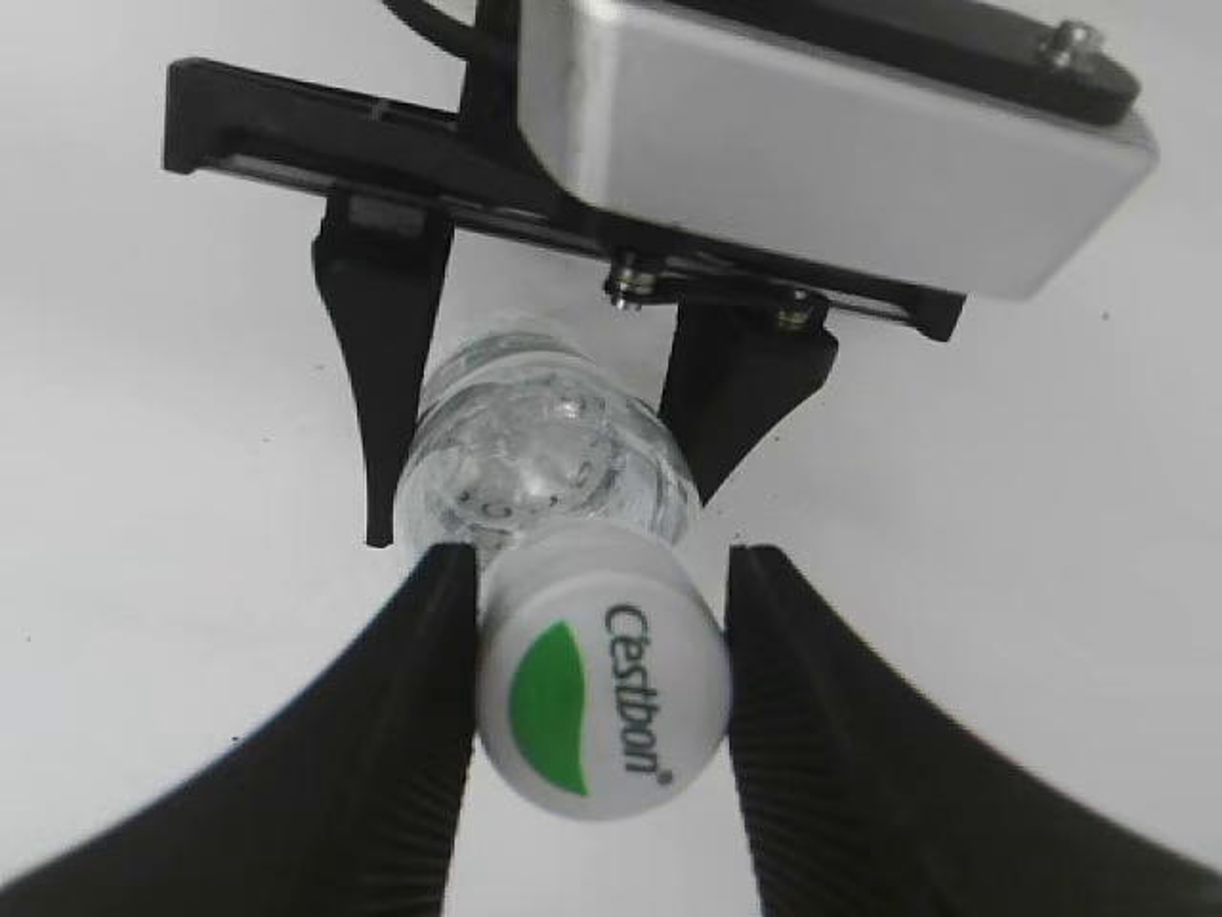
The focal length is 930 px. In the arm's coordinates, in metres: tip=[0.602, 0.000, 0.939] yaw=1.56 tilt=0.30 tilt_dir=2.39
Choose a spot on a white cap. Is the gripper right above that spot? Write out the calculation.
White cap: pixel (602, 673)
Going straight down, the gripper lands at: (606, 620)
Offset right in the image ≈ -0.005 m
Offset up in the image ≈ 0.002 m
Image right, in the arm's axes = (cos(yaw), sin(yaw)) = (cos(1.56), sin(1.56)) = (0.011, 1.000)
Image up, in the arm's axes = (-sin(yaw), cos(yaw)) = (-1.000, 0.011)
Move = offset right × image right + offset up × image up = -0.005 × (0.011, 1.000) + 0.002 × (-1.000, 0.011) = (-0.002, -0.005) m
New position = tip + move = (0.602, 0.000) + (-0.002, -0.005) = (0.600, -0.005) m
Distance to move = √((-0.002)² + (-0.005)²) = 0.005 m
Lined up (within 0.02 m)? 0.005 < 0.02, so yes
